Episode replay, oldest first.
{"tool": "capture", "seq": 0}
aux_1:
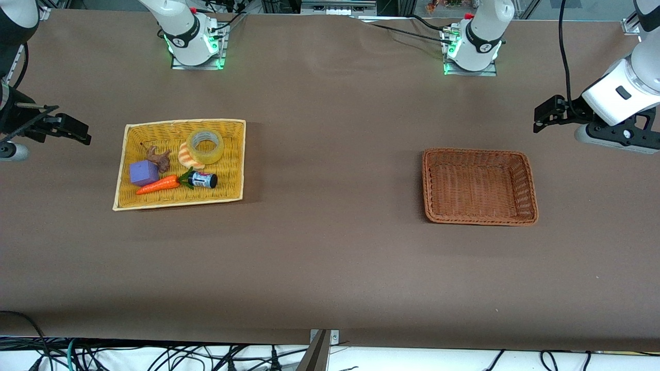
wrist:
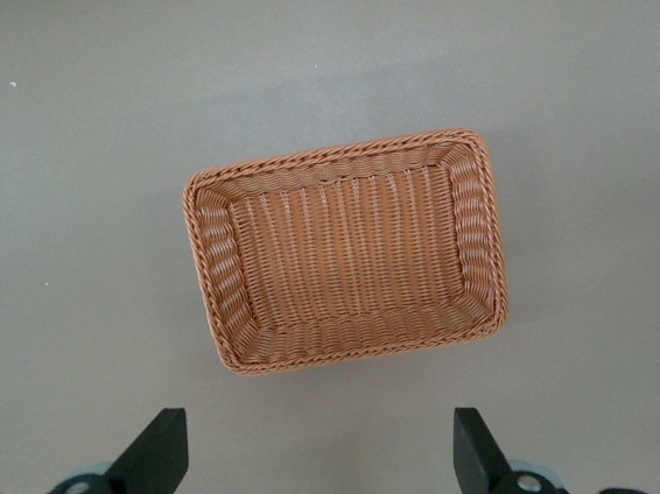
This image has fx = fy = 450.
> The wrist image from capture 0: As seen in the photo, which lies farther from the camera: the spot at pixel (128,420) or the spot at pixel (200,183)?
I'd go with the spot at pixel (128,420).
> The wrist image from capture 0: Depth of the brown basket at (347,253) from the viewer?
56.4 cm.
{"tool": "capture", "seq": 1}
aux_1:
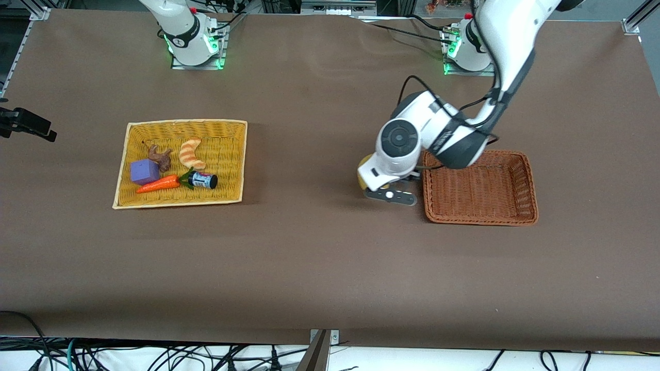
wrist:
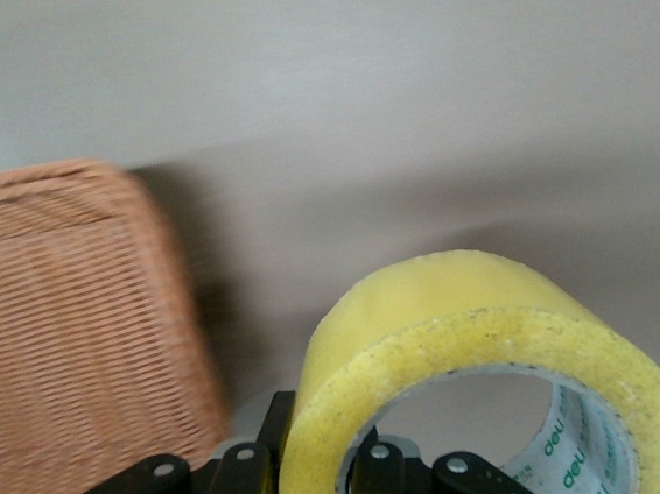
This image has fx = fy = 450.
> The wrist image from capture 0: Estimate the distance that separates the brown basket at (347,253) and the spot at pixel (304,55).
Around 24.1 cm, point to point.
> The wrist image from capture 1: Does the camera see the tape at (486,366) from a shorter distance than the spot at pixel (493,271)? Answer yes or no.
yes
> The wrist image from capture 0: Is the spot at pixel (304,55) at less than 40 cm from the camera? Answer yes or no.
no
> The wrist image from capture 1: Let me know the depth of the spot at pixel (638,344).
About 26.8 cm.
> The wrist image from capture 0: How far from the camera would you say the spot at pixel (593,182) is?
Estimated at 54.5 cm.
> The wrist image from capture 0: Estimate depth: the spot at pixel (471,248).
Approximately 53.5 cm.
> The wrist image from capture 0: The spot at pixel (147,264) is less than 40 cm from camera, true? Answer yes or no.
no
